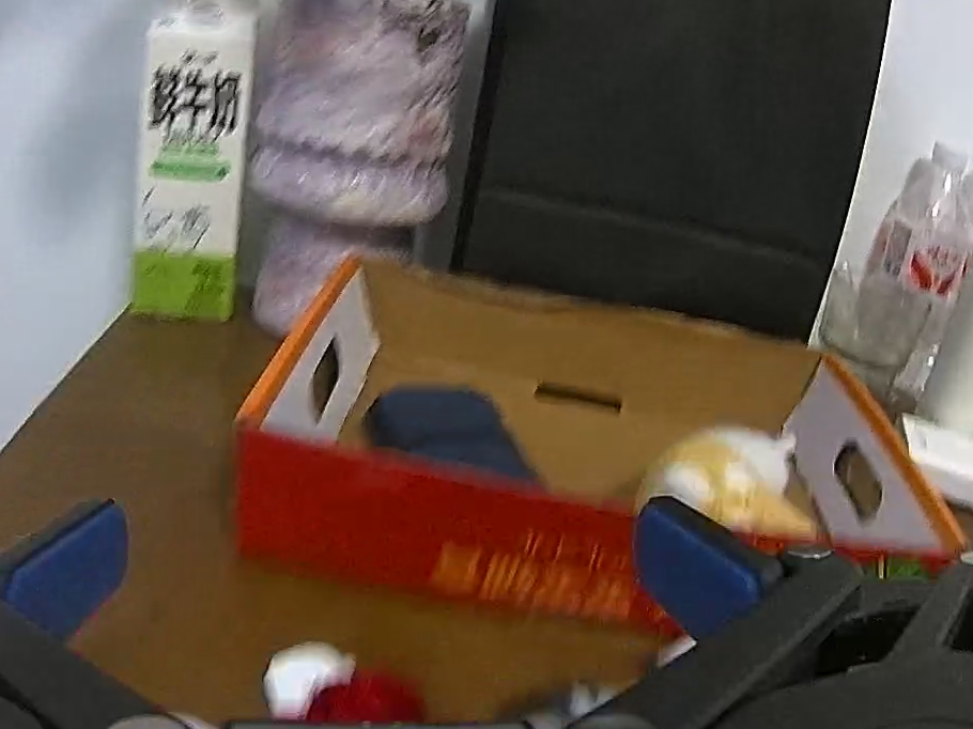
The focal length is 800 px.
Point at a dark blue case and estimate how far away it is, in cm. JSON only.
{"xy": [445, 432], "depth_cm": 40.3}
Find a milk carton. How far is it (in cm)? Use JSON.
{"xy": [192, 154], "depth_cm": 51.6}
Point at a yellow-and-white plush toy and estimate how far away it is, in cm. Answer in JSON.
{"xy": [723, 467], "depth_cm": 34.5}
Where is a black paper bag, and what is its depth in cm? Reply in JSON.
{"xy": [667, 125], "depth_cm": 48.3}
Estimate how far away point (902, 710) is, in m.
0.054
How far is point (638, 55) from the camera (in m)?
0.472
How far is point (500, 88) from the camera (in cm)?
47.9
